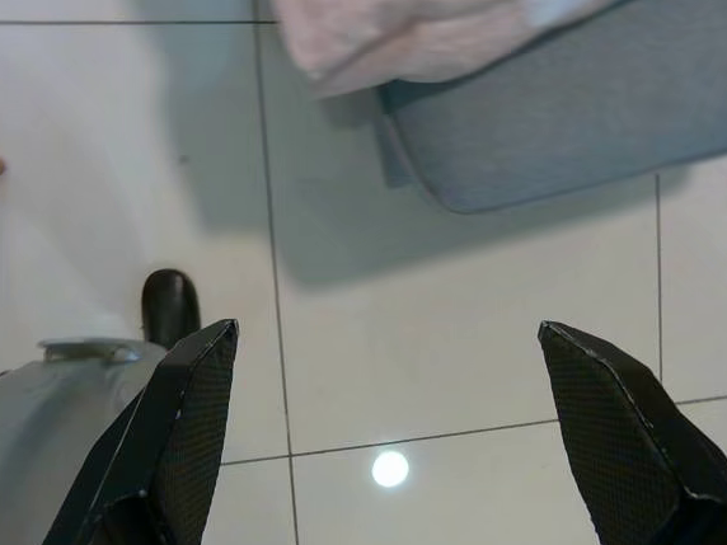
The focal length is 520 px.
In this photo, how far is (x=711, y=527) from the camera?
6.9 centimetres

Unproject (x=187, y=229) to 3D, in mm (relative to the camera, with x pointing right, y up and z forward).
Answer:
(-214, 53, 616)

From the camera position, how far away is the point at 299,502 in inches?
26.23

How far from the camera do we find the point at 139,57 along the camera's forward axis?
60.3 cm

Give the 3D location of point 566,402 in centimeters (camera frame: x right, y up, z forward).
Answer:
(4.0, -2.6, 10.3)

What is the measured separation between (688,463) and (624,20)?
30.0 cm

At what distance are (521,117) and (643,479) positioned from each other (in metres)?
0.257

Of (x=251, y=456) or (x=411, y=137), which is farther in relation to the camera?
(x=251, y=456)

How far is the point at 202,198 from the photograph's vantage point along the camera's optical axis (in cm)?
61.9

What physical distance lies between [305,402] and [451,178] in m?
0.423

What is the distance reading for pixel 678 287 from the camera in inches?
29.86

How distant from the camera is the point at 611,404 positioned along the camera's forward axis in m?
0.084

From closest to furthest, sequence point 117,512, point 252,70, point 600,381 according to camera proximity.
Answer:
point 117,512, point 600,381, point 252,70

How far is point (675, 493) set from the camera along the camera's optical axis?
69 millimetres

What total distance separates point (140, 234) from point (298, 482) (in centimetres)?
37.1

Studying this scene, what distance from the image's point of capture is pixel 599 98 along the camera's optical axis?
30.0 centimetres

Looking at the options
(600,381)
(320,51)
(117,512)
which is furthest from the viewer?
(320,51)

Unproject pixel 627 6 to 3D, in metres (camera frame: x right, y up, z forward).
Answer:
(0.150, 0.151, 0.295)

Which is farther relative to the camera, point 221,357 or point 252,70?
point 252,70

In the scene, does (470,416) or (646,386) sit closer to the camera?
(646,386)

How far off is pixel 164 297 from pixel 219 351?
1.824ft

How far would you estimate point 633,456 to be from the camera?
7.8 centimetres

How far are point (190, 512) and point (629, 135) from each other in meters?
0.322
